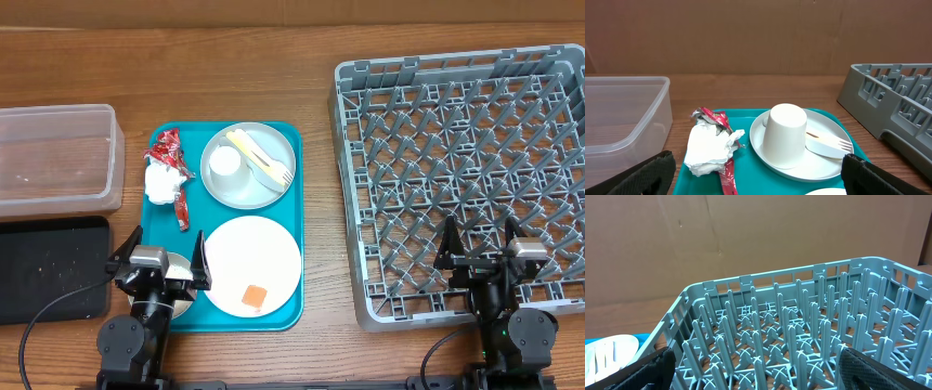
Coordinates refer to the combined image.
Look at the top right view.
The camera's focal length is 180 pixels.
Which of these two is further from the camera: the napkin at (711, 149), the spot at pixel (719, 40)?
Of the napkin at (711, 149) and the spot at pixel (719, 40), the camera is farther from the spot at pixel (719, 40).
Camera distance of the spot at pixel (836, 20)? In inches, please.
Measured from the camera, the spot at pixel (836, 20) is 22.1 in away.
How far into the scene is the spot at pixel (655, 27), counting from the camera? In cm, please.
The distance between the lens and the spot at pixel (655, 27) is 51.8 cm.
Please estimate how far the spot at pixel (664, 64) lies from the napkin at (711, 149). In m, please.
A string stretched from the spot at pixel (664, 64) to the napkin at (711, 149) would measure 0.453 m.
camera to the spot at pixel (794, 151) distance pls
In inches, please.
Seen from the camera, the spot at pixel (794, 151) lies at a depth of 10.5 in.
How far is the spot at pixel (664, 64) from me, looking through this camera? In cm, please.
The camera is separated from the spot at pixel (664, 64) by 57.7 cm.
